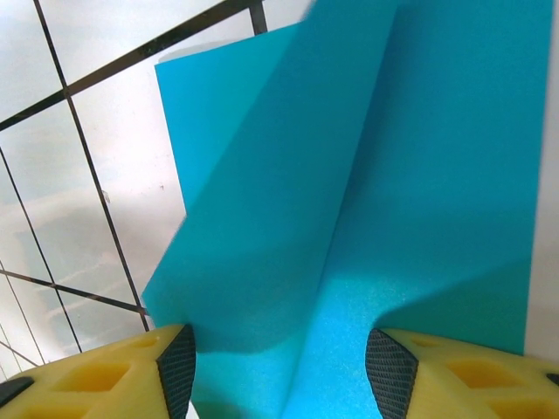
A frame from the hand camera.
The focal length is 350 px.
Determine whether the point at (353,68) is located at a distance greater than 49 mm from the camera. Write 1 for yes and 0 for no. 1
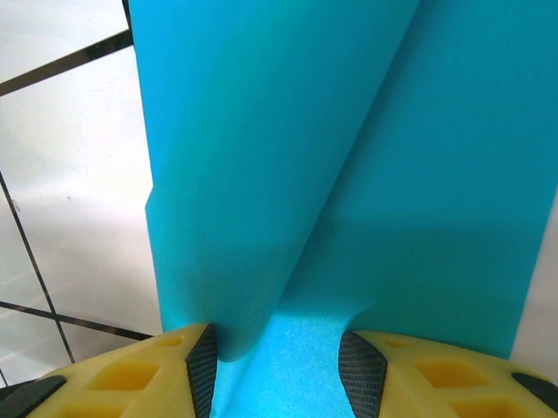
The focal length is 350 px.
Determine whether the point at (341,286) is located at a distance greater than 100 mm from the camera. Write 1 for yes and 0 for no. 0
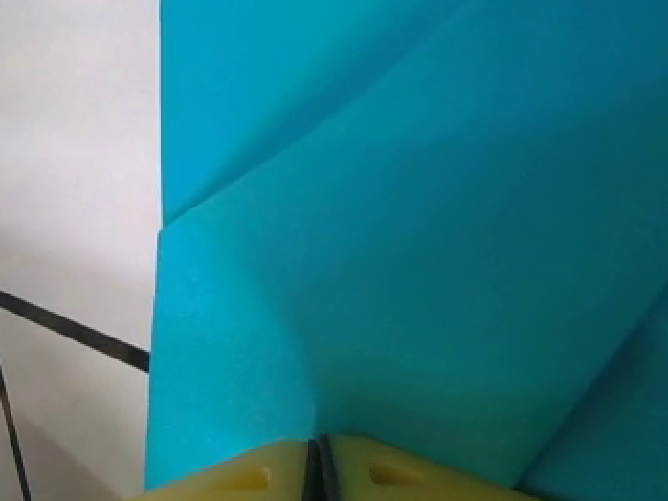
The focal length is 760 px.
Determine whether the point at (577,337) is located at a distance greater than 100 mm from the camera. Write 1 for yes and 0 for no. 0
